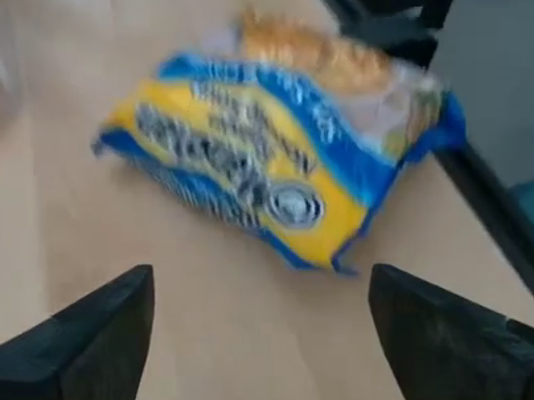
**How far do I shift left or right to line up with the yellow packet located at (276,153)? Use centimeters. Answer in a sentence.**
The side-to-side move that centers the gripper on the yellow packet located at (276,153) is 0.9 centimetres to the right.

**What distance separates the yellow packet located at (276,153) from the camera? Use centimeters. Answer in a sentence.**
Relative to the camera, the yellow packet located at (276,153) sits at a depth of 16.7 centimetres.

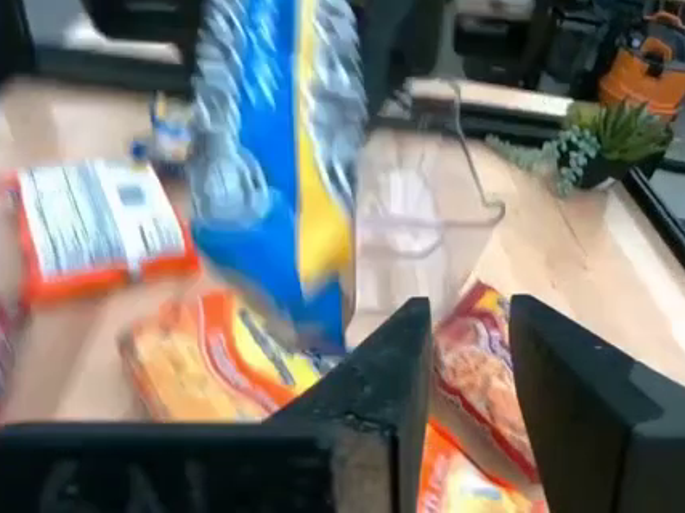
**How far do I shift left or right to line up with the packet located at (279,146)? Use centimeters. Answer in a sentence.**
The side-to-side move that centers the gripper on the packet located at (279,146) is 3.5 centimetres to the left.

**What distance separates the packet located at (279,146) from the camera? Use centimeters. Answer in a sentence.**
Relative to the camera, the packet located at (279,146) sits at a depth of 9.3 centimetres.

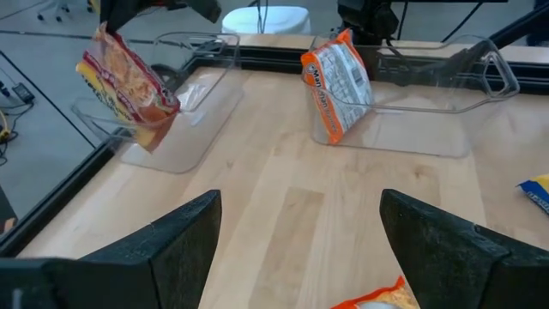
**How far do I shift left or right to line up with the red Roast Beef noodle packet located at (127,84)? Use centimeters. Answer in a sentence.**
The side-to-side move that centers the gripper on the red Roast Beef noodle packet located at (127,84) is 17.8 centimetres to the left.

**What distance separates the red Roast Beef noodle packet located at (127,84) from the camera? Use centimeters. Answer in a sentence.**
Relative to the camera, the red Roast Beef noodle packet located at (127,84) sits at a depth of 30.9 centimetres.

